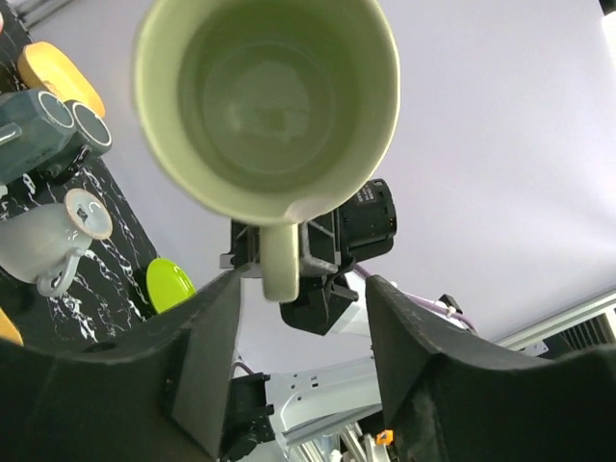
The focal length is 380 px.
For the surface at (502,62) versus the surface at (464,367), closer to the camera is the surface at (464,367).
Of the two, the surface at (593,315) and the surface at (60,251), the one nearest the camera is the surface at (60,251).
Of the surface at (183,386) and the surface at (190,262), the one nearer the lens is the surface at (183,386).
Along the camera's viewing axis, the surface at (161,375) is 67 mm out.
